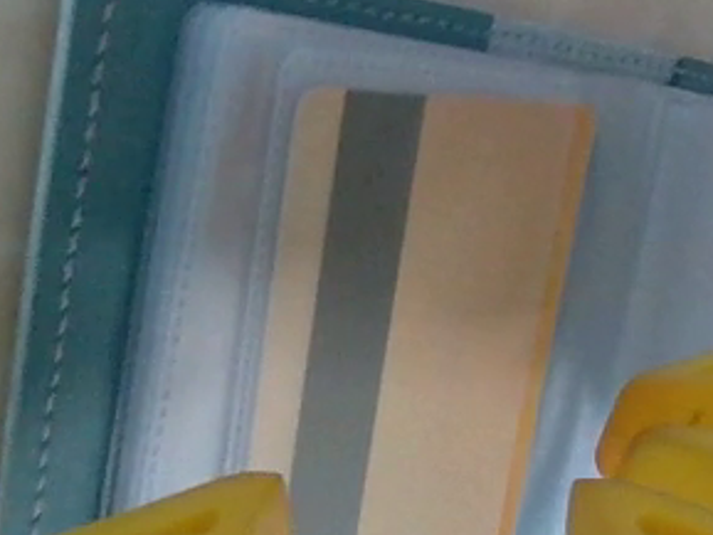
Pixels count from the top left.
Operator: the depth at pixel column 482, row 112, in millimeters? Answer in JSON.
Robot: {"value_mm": 124}
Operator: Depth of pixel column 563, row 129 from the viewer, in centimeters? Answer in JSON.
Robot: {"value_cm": 13.5}
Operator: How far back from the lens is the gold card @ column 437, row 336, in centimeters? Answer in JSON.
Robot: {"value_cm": 13.1}
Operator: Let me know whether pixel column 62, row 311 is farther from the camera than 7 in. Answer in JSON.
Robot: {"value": false}
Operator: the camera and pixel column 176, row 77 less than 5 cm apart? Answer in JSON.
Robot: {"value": false}
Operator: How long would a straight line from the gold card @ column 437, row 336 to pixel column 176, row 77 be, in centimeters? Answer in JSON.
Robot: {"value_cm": 5.1}
